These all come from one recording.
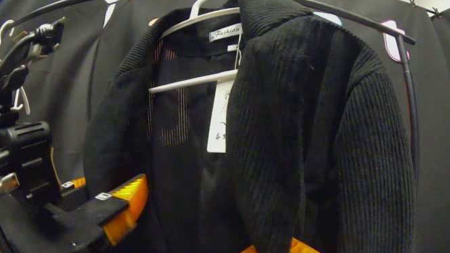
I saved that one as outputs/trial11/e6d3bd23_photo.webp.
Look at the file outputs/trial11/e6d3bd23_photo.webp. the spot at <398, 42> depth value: 30.7 centimeters.
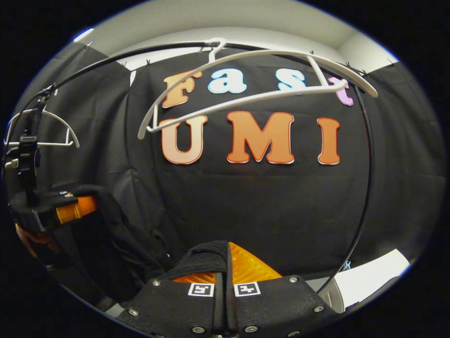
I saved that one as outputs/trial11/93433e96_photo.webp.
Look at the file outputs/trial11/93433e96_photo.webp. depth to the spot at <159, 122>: 89.4 centimeters.
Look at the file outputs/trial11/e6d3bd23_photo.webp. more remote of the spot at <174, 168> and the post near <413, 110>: The post near <413, 110>.
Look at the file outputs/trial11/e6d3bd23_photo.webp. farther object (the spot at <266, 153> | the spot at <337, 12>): The spot at <337, 12>.
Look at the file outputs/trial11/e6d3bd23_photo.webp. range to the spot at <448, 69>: 66.9 centimeters.
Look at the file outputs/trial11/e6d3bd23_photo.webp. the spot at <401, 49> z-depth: 30.4 centimeters.
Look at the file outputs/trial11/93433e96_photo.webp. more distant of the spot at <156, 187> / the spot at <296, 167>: The spot at <156, 187>.
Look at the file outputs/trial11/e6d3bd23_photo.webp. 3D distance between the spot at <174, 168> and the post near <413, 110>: 41.0 centimeters.
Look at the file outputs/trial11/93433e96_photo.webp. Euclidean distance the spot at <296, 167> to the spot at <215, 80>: 79.0 centimeters.
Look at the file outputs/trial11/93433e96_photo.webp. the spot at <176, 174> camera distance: 89.4 centimeters.
